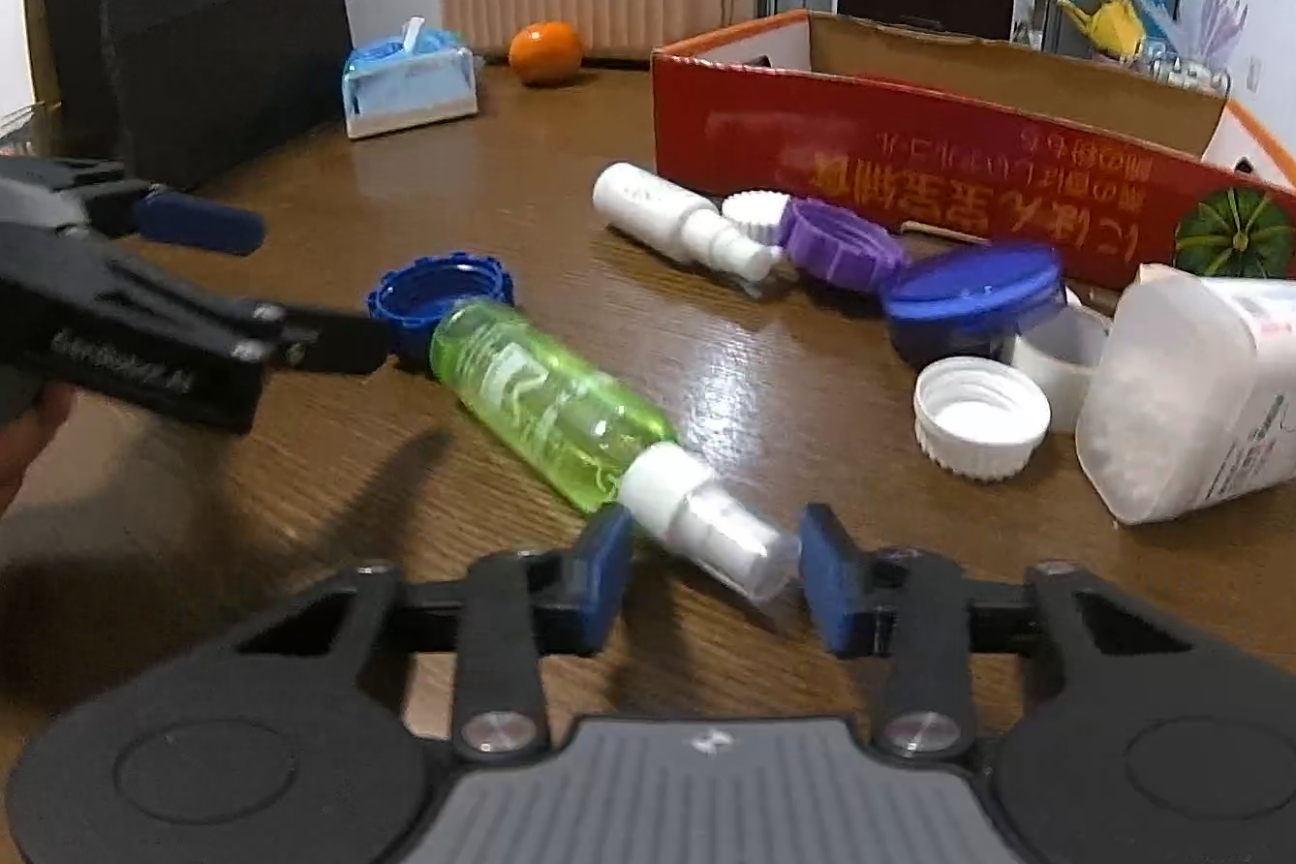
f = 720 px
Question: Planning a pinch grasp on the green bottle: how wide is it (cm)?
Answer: 3.0 cm

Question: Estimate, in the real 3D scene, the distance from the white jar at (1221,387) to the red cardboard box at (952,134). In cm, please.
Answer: 17.5 cm

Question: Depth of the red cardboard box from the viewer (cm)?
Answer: 28.9 cm

